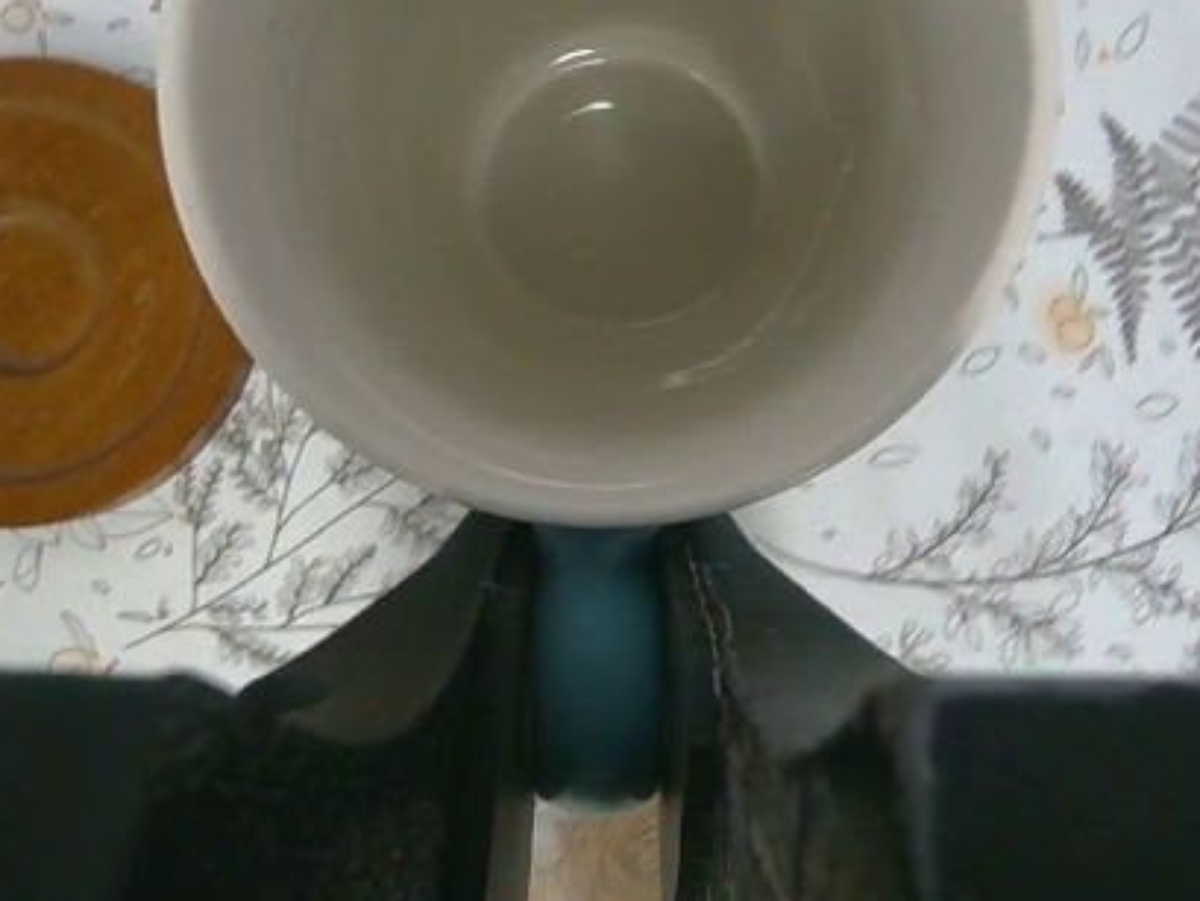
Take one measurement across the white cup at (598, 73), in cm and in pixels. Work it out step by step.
Physical size ≈ 7.9 cm
Edges: (162, 73), (1054, 73)
Apparent size = 1054 − 162 = 892 px
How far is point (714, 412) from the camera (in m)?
0.115
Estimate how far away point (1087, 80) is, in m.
0.286
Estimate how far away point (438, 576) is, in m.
0.099
